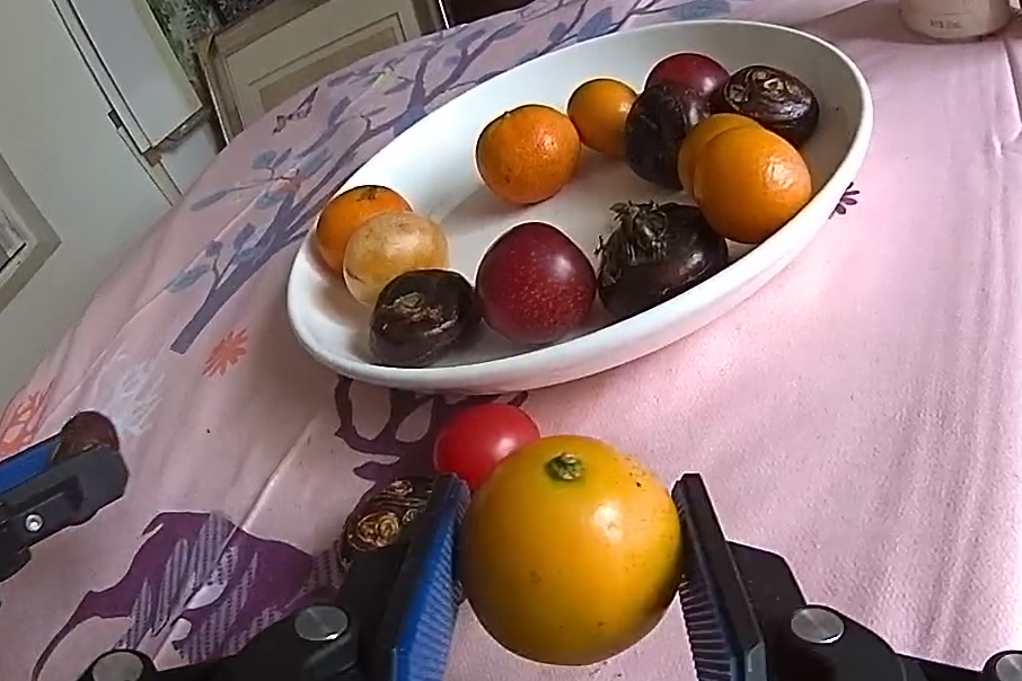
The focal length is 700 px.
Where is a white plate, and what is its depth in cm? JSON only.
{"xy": [426, 162], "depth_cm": 36.4}
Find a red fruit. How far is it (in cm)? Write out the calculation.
Location: (532, 285)
Edges: (493, 328), (575, 246)
Span in the image = sqrt((575 - 493)^2 + (328 - 246)^2) = 116 px
Real span ≈ 3.7 cm
Depth = focal length * real span / span in the image = 700 * 3.7 / 116 = 22.3 cm
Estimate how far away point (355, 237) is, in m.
0.263
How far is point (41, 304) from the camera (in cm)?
107.1
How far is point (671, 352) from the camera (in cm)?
22.3
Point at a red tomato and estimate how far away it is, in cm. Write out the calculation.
Location: (483, 433)
Edges: (442, 472), (519, 408)
Span in the image = sqrt((519 - 442)^2 + (472 - 408)^2) = 100 px
Real span ≈ 2.9 cm
Depth = focal length * real span / span in the image = 700 * 2.9 / 100 = 20.3 cm
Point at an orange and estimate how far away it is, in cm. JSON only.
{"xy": [570, 534], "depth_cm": 9.4}
